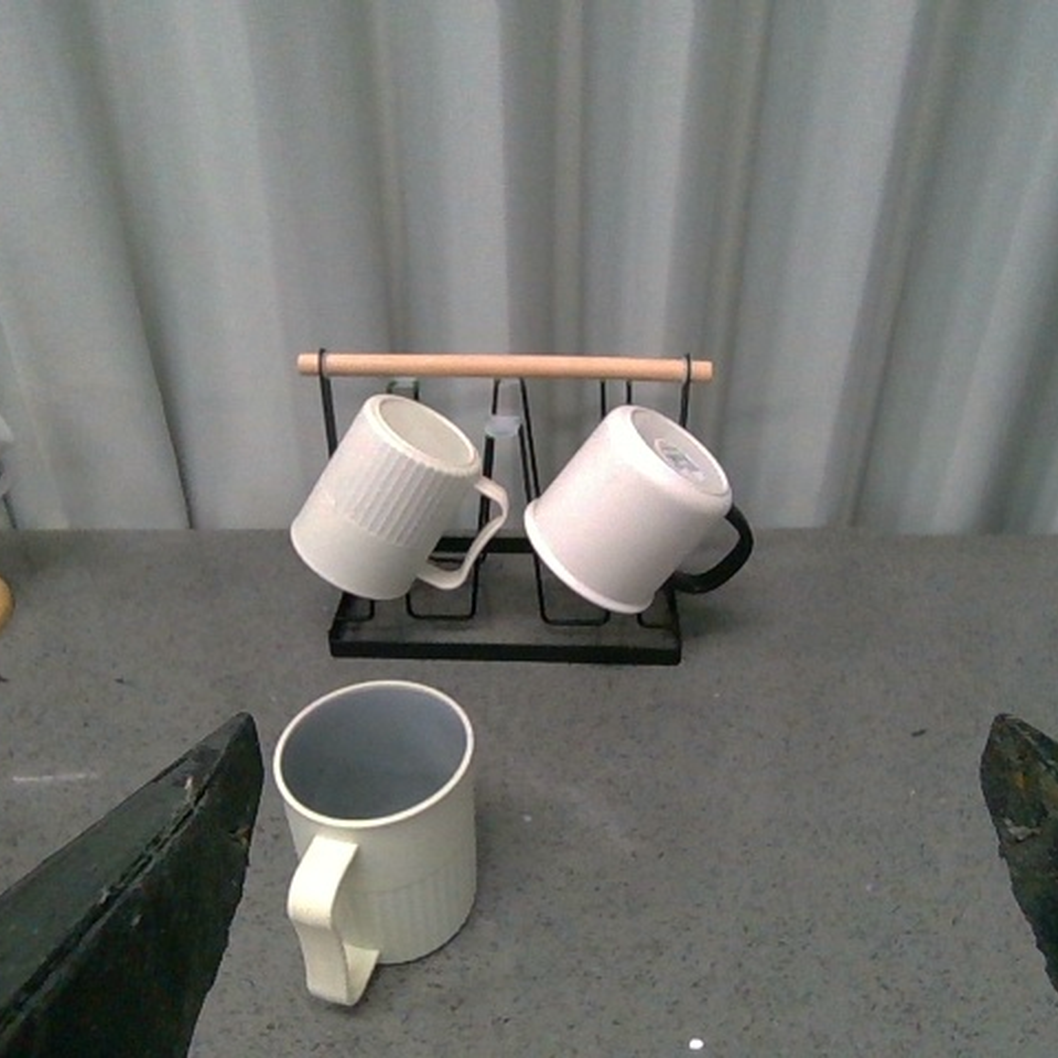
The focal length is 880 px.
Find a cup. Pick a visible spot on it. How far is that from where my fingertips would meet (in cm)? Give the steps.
Where the fingertips would meet: at (602, 736), depth ≈ 10.0 cm
Cup: at (382, 851), depth ≈ 33.5 cm
Ahead = object depth − fingertip depth = 33.5 − 10.0 = 23.5 cm
Right of the fingertips ≈ -6.6 cm
Down from the fingertips ≈ 9.7 cm
Distance = √(ahead² + right² + down²) = √(23.5² + (-6.6)² + 9.7²) = 26.3 cm
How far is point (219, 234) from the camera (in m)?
0.587
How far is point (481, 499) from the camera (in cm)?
54.8
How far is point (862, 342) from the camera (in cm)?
64.5
